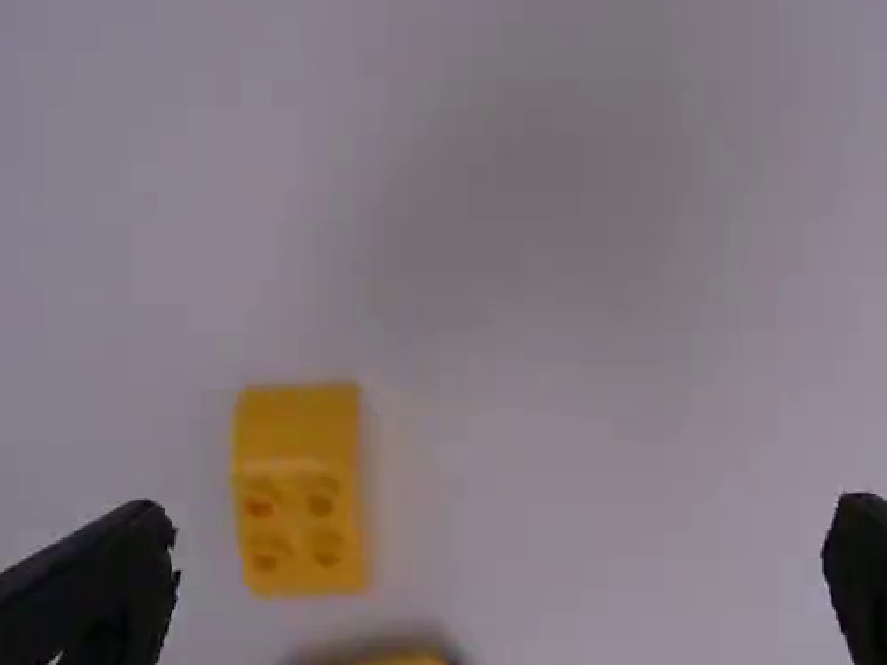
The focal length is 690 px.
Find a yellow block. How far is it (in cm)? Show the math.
Pixel: (294, 451)
Edge pixels: (294, 388), (303, 593)
Size in pixels = √((303 − 294)² + (593 − 388)²) = 205 px
Actual size ≈ 5.4 cm
Distance = focal length × actual size / size in pixels = 690 × 5.4 / 205 = 18.2 cm
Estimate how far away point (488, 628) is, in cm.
21.1
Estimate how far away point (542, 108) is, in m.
0.174
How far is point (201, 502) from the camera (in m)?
0.196
